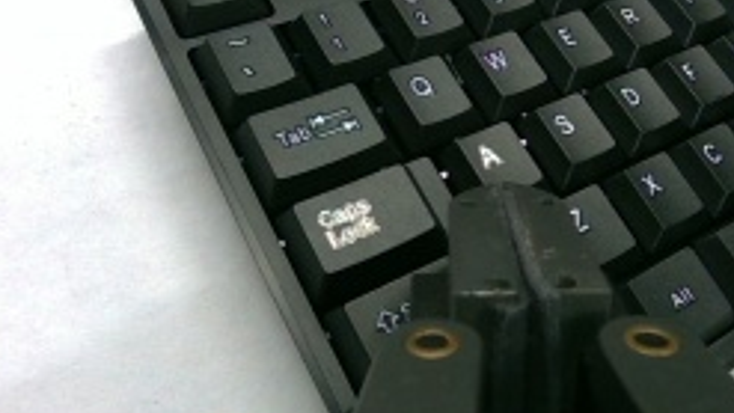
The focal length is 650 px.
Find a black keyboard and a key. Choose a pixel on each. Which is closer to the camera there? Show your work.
Black keyboard: at (595, 28), depth ≈ 15.2 cm
Key: at (316, 141), depth ≈ 11.7 cm
Comparison: 11.7 < 15.2
Answer: key
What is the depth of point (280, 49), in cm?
12.5
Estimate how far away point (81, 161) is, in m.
0.126
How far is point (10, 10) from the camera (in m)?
0.139
